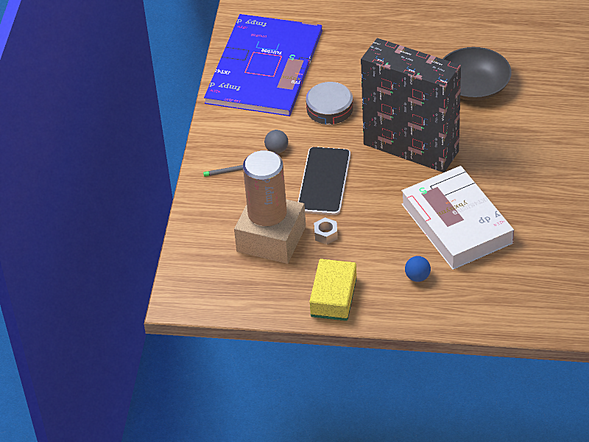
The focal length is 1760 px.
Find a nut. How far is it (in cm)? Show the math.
Pixel: (326, 236)
Edges: (325, 217), (326, 244)
Apparent span = √((326 - 325)² + (244 - 217)²) = 27 px
Real span ≈ 4.8 cm
Depth = focal length × real span / apparent span = 1760 × 4.8 / 27 = 312.9 cm
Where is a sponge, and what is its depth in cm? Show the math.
Pixel: (333, 289)
Edges: (313, 285), (353, 294)
Apparent span = √((353 - 313)² + (294 - 285)²) = 41 px
Real span ≈ 6.8 cm
Depth = focal length × real span / apparent span = 1760 × 6.8 / 41 = 291.9 cm
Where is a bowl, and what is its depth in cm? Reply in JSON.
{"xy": [481, 72], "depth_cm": 325.0}
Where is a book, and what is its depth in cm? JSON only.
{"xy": [263, 65], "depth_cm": 327.7}
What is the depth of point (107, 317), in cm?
357.6
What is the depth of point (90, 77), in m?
3.327
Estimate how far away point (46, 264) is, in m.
3.081
